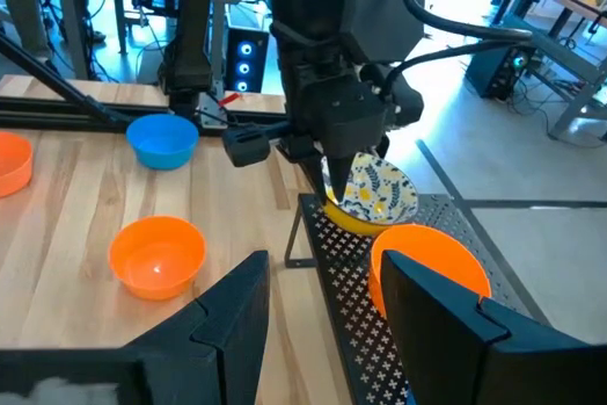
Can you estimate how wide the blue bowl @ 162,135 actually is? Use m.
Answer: 0.113
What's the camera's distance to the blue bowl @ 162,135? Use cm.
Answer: 69.4
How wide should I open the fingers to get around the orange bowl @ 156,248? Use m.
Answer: 0.116
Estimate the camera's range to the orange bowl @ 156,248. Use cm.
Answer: 52.8
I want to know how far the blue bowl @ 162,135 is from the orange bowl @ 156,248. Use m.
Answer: 0.259
